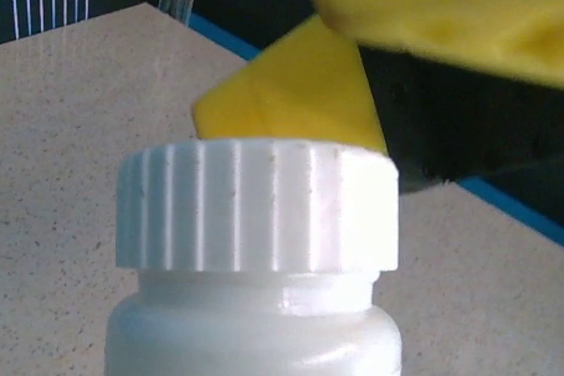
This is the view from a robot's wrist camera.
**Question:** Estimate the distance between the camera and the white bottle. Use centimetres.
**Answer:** Approximately 5.2cm.

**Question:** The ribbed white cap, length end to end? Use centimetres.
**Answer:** Approximately 3.6cm.

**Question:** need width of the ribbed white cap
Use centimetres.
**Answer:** Approximately 1.5cm.

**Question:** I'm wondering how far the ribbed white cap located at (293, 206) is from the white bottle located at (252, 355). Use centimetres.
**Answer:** Approximately 1.7cm.

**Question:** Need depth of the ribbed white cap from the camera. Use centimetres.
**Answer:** Approximately 5.3cm.

